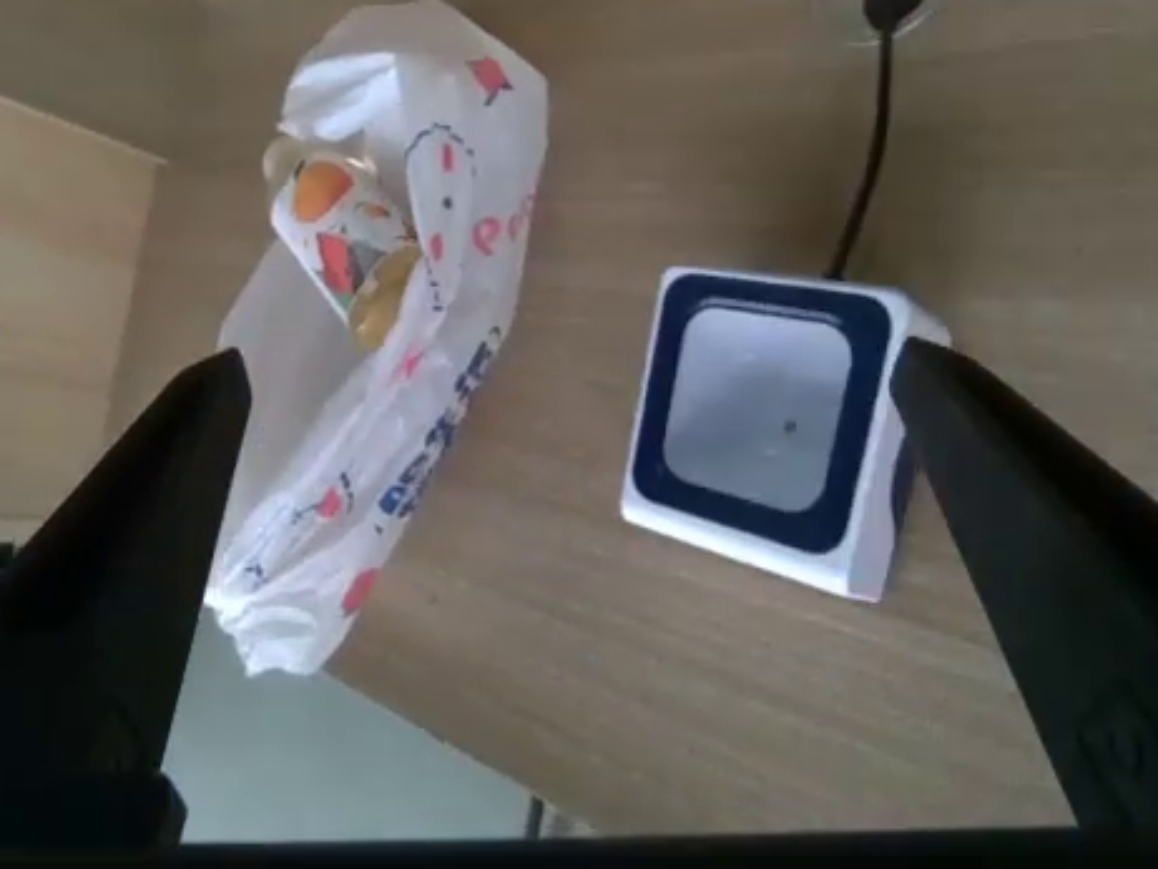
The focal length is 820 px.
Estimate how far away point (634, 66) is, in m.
0.413
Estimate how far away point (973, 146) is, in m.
0.310
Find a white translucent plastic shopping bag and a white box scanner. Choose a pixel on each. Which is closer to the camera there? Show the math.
White translucent plastic shopping bag: pixel (413, 89), depth ≈ 34.6 cm
White box scanner: pixel (769, 458), depth ≈ 27.8 cm
Compare the depths: 27.8 < 34.6
Closer to the camera: white box scanner
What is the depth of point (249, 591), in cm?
37.6
